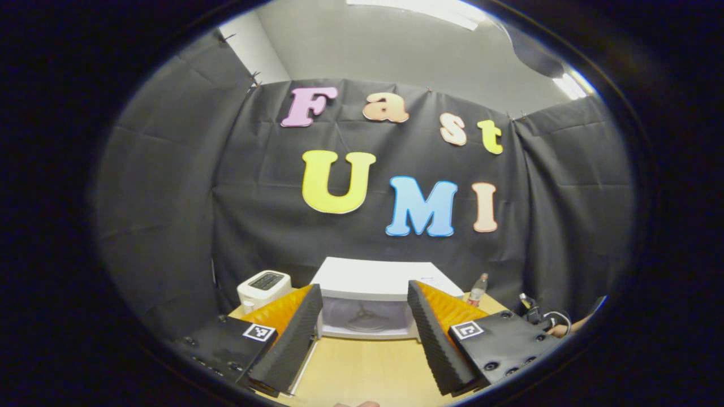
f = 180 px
The microwave at pixel (x=373, y=291) has a depth from the camera of 16.5 inches.
In the comparison between the bottle at pixel (x=477, y=289) and the surface at (x=483, y=295), the closer to the camera is the bottle at pixel (x=477, y=289).
Of the pair the surface at (x=225, y=189) and the toaster at pixel (x=262, y=286), the one farther out is the surface at (x=225, y=189).
Seen from the camera, of the surface at (x=240, y=252) and the surface at (x=468, y=147) the further one is the surface at (x=468, y=147).
A string stretched from the microwave at pixel (x=373, y=291) to the toaster at pixel (x=262, y=286) would measure 15.1 inches.
From the lens, the surface at (x=433, y=103) is about 33.5 inches away.
